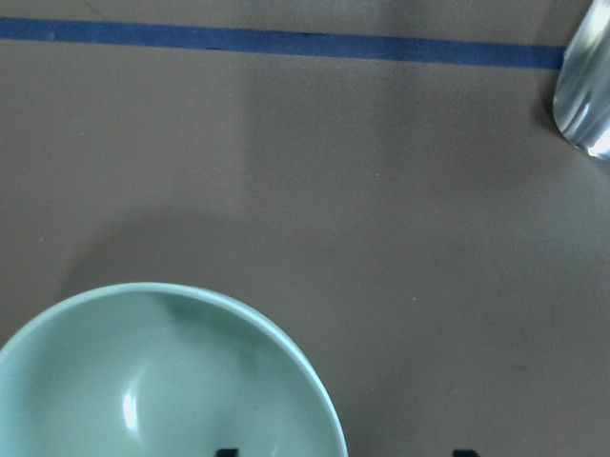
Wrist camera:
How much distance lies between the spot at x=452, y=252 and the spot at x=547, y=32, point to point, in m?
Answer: approx. 0.104 metres
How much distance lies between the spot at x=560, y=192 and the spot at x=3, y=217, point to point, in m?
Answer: approx. 0.255 metres
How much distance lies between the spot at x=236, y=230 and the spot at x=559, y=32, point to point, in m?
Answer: approx. 0.165 metres
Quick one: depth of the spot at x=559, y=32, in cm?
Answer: approx. 19.0 centimetres
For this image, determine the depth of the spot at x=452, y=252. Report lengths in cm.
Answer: approx. 19.7 centimetres
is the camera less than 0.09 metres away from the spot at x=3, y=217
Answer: no
